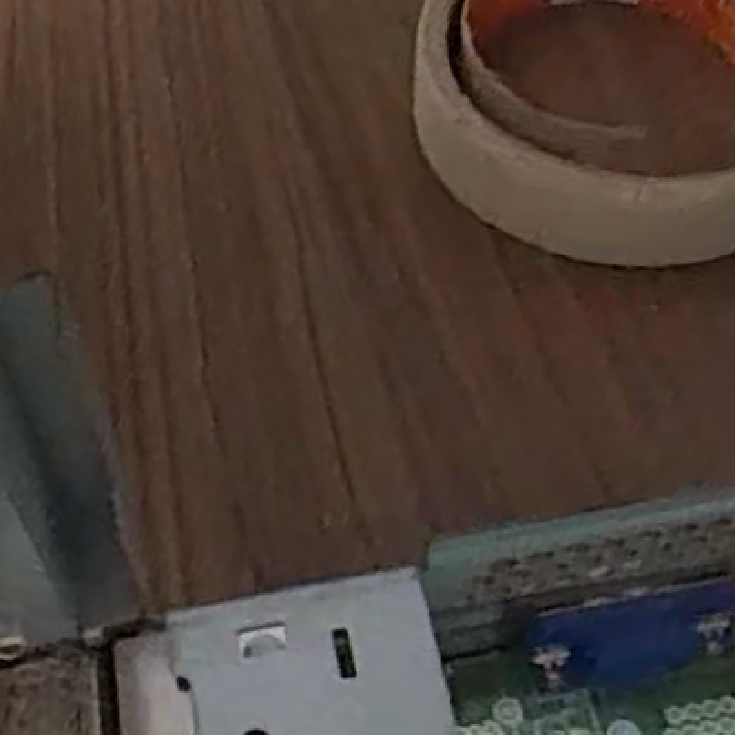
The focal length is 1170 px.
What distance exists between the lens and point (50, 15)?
0.28 metres

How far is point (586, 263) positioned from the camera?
23.1 cm

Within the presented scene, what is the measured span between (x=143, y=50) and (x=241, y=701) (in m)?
0.17

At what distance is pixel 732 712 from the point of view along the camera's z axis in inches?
6.83

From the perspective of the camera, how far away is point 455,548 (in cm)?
14.9

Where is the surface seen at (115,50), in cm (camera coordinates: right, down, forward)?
(-5.8, -7.4, 26.9)

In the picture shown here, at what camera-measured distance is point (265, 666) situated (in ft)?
0.47

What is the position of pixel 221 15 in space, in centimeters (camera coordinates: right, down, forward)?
(-3.5, -8.4, 27.5)

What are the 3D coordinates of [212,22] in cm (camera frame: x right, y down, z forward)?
(-3.7, -8.2, 27.5)

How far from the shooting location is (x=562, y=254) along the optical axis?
23.2 cm

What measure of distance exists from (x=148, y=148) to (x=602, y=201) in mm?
98

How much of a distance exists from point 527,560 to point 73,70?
0.554ft

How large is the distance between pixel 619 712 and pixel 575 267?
0.09 m

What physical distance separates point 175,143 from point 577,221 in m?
0.09

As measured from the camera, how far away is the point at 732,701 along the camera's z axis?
174 mm

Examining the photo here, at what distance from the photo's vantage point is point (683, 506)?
6.02 inches

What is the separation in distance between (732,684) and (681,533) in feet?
0.11

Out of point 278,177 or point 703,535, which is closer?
point 703,535

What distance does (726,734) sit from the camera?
172 millimetres
